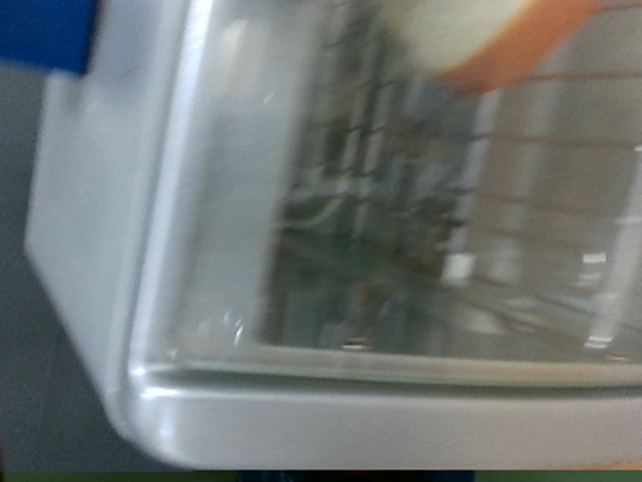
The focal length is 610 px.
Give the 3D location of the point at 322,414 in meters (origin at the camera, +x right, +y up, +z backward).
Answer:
(-0.002, -0.037, -0.129)

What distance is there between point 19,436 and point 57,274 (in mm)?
450

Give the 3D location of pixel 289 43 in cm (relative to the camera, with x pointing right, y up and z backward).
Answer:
(-0.8, 3.7, -11.7)

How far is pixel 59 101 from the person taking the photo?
224 mm

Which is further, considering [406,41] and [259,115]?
[406,41]

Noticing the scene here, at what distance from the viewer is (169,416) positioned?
12.2 cm

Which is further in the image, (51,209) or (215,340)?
(51,209)

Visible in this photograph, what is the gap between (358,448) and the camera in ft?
0.436

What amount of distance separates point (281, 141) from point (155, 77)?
0.029 m

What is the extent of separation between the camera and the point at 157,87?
123 millimetres

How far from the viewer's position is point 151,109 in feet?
0.411

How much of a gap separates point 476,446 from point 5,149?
0.425m

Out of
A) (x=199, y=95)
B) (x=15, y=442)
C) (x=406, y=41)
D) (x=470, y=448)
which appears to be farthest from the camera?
(x=15, y=442)

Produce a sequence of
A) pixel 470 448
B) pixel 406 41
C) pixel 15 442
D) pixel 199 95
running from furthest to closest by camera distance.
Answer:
pixel 15 442, pixel 406 41, pixel 470 448, pixel 199 95

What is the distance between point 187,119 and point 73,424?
55.8cm

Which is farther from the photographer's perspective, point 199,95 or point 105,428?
point 105,428

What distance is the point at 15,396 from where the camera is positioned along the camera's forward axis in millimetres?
547

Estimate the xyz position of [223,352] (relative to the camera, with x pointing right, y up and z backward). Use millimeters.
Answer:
(-22, -23, -126)

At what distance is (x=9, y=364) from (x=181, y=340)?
48.3cm

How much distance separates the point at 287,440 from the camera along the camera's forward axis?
128 mm

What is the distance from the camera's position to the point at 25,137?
452mm

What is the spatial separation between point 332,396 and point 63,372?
1.639 feet

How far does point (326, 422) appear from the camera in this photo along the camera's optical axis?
0.130 metres
